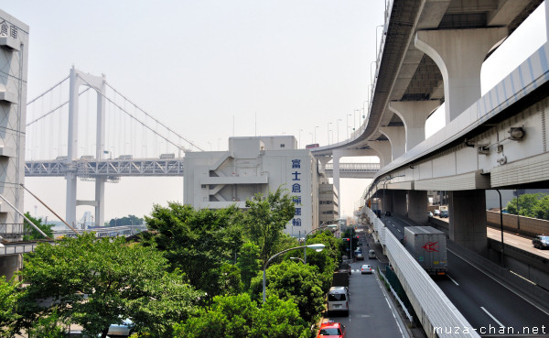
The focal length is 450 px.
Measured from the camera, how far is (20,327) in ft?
58.3

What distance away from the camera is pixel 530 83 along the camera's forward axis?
12.6 metres

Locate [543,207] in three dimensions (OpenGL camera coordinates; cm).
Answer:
(4386, -626, -7344)

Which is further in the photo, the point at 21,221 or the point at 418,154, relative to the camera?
the point at 21,221

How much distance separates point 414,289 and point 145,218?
52.3ft

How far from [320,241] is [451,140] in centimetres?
2261

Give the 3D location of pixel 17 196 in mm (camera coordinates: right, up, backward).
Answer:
(-24923, -2666, -43812)

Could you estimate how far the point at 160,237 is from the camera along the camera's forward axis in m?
26.7

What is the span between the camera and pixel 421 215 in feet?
238

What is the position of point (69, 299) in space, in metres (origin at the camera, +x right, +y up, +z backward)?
(-8.28, -5.27, -18.19)

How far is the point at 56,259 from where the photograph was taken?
18312 mm

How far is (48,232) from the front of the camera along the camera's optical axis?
52.7m

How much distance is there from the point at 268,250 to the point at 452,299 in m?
22.7

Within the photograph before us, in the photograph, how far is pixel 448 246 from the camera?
41.2 m

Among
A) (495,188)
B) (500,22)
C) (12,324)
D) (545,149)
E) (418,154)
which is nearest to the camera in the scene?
(545,149)

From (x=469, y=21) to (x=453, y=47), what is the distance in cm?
184

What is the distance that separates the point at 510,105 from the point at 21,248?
31872 mm

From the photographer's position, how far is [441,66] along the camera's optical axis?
28109 millimetres

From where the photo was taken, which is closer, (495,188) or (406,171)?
(495,188)

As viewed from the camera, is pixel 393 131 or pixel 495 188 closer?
pixel 495 188

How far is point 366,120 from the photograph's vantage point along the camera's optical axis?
237 ft

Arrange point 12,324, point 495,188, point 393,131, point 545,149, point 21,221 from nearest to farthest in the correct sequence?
1. point 545,149
2. point 12,324
3. point 495,188
4. point 21,221
5. point 393,131

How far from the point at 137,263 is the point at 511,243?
38.1 meters
